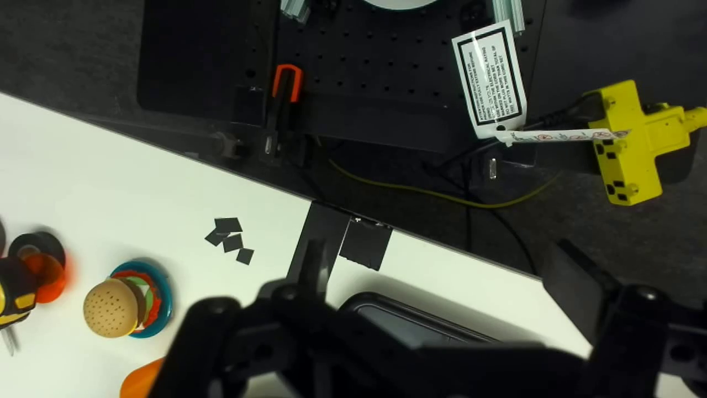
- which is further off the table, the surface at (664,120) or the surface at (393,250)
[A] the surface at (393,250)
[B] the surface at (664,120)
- [B] the surface at (664,120)
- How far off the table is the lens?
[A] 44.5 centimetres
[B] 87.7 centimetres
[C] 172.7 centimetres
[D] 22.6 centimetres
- [A] 44.5 centimetres
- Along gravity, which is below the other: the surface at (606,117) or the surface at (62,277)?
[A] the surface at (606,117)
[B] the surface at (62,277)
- [B] the surface at (62,277)
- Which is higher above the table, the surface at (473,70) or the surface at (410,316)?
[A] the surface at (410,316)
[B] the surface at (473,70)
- [B] the surface at (473,70)
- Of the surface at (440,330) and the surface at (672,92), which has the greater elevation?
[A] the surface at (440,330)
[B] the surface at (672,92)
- [A] the surface at (440,330)
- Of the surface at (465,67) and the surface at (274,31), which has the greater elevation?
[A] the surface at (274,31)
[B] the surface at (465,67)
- [B] the surface at (465,67)
